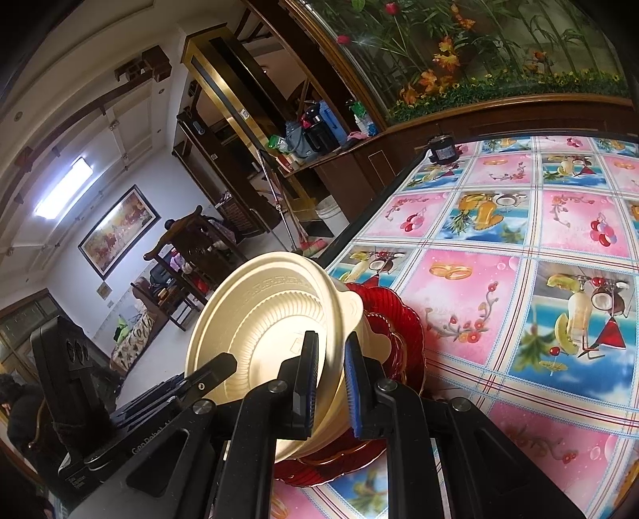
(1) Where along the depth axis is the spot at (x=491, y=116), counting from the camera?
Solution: 76.9 cm
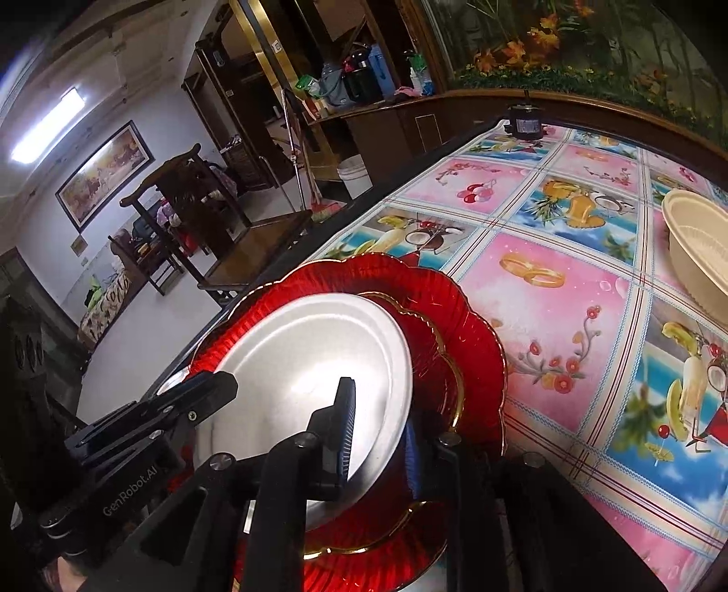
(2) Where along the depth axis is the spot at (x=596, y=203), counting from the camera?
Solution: 20.5 cm
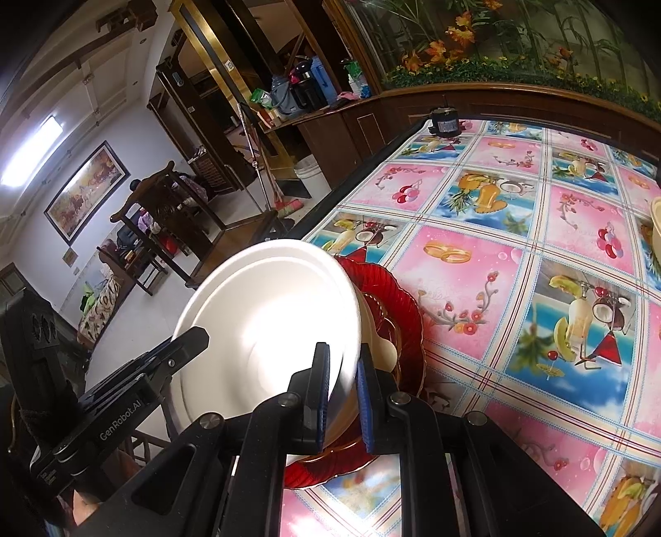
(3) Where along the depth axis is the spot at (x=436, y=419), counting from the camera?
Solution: 6.5 cm
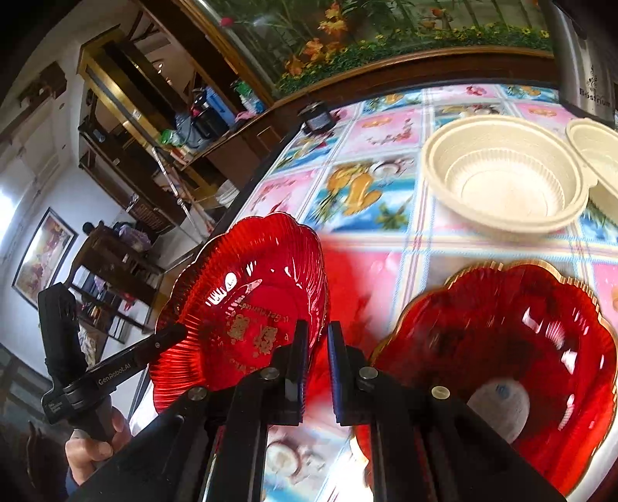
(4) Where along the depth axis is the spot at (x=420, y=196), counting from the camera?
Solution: 20.4 cm
